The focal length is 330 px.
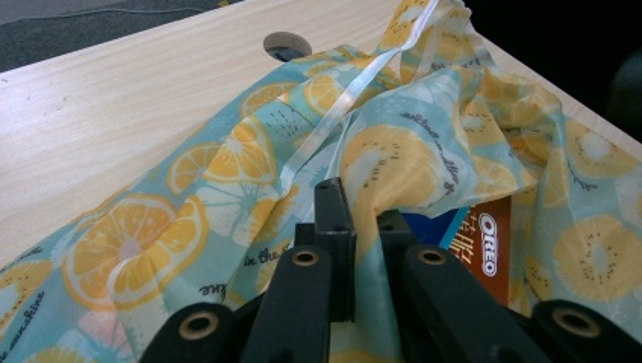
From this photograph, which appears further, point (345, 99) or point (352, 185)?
point (345, 99)

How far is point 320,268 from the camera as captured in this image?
0.220 feet

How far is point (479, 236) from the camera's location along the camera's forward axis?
195mm

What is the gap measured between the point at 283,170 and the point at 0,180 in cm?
18.3

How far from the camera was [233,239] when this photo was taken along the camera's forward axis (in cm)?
15.1

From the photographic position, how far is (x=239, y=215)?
159 mm

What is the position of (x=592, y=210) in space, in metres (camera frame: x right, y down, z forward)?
(0.149, 0.016, 0.179)

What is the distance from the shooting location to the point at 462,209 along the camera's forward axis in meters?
0.196

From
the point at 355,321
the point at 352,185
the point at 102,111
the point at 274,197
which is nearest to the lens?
the point at 355,321

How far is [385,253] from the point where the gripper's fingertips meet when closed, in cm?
3.5

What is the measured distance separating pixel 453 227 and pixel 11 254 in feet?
0.827

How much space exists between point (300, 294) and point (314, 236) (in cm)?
3.0

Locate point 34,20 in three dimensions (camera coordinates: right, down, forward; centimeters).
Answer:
(-110.4, -62.1, 125.8)

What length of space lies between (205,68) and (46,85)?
11.9 cm

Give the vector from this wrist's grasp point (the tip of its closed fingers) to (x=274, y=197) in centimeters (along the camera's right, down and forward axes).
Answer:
(-3.4, 0.1, 5.9)

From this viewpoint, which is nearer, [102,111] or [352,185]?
[352,185]

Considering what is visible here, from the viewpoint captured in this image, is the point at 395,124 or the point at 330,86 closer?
the point at 395,124

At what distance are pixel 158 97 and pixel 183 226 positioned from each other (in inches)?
6.69

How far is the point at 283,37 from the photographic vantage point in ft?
1.141

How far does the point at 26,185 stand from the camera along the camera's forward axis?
0.207 meters

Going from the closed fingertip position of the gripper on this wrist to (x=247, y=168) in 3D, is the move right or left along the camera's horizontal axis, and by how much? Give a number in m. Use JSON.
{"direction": "left", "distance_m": 0.047}

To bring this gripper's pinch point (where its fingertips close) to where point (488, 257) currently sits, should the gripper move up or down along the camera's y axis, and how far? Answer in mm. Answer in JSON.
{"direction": "down", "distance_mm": 37}

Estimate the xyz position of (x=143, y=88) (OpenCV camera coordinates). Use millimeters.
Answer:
(-146, -77, 269)

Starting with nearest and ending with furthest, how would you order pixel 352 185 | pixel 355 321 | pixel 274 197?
pixel 355 321 → pixel 352 185 → pixel 274 197

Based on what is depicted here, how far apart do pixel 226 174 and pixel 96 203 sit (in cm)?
10.9

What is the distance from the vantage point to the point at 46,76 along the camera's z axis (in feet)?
0.839

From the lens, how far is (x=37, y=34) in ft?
4.009
